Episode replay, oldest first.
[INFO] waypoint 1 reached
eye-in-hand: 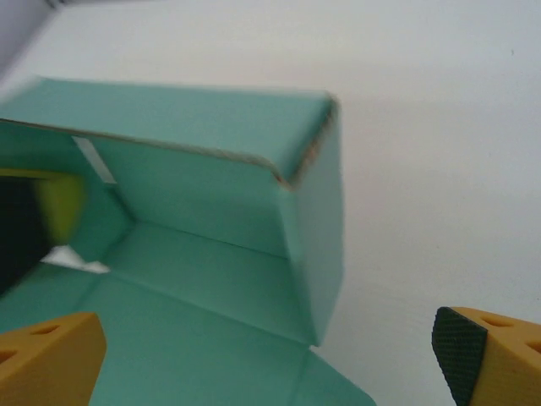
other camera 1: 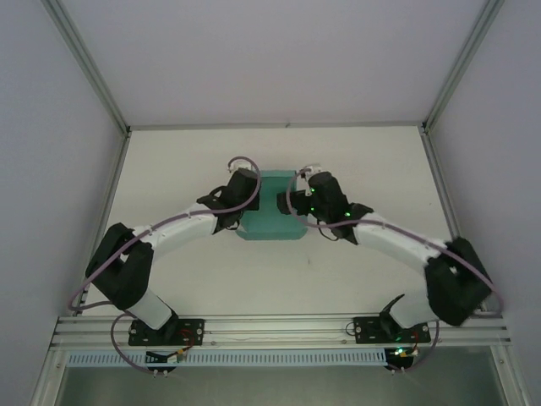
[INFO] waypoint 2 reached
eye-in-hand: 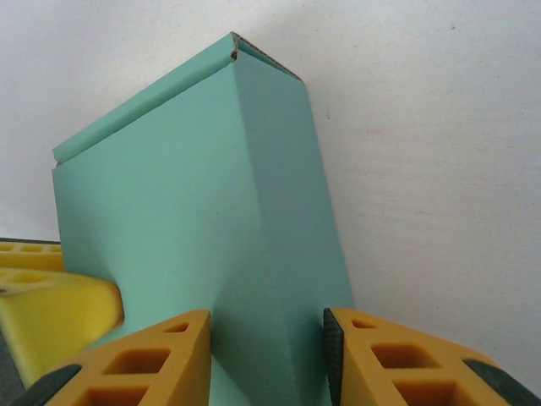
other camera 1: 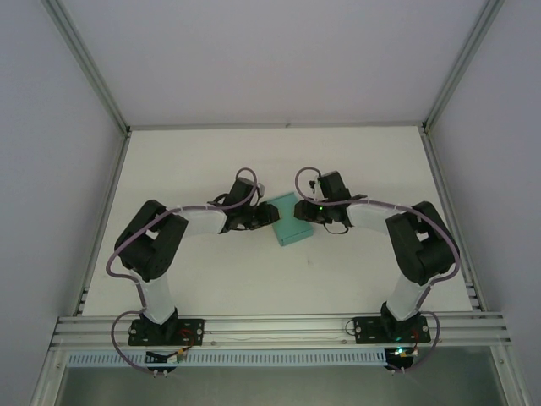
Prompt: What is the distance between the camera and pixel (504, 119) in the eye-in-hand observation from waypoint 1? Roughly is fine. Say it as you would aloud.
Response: two hundred sixty-three millimetres

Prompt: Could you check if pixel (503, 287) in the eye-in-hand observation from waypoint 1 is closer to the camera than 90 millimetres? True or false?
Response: false

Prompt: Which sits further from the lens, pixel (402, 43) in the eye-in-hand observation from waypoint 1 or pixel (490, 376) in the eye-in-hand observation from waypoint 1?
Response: pixel (402, 43) in the eye-in-hand observation from waypoint 1

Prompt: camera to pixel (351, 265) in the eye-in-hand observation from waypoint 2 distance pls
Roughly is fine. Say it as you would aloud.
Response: one hundred seven millimetres

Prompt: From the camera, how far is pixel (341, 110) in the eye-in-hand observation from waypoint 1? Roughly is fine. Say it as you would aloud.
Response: three hundred nine millimetres

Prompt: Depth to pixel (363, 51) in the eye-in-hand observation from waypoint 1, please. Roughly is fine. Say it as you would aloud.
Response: three hundred thirty-seven millimetres

